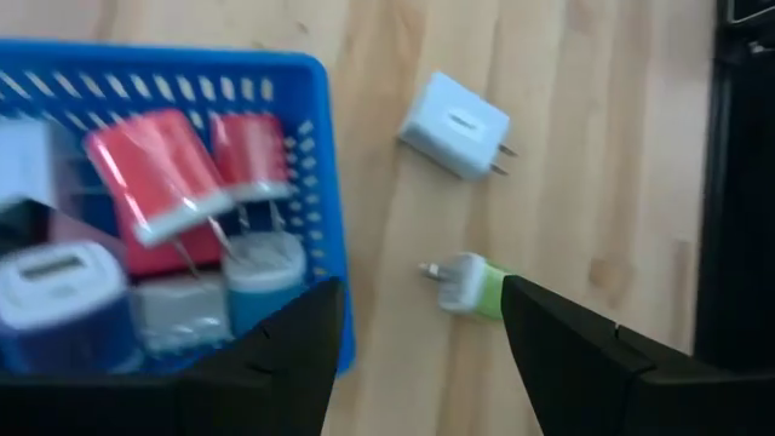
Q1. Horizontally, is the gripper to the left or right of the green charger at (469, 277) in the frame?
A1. Left.

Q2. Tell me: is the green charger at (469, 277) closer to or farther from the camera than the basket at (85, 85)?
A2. Farther.

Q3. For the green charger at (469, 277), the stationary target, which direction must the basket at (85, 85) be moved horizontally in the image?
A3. Right.

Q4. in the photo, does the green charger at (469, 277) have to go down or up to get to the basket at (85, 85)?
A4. Up.

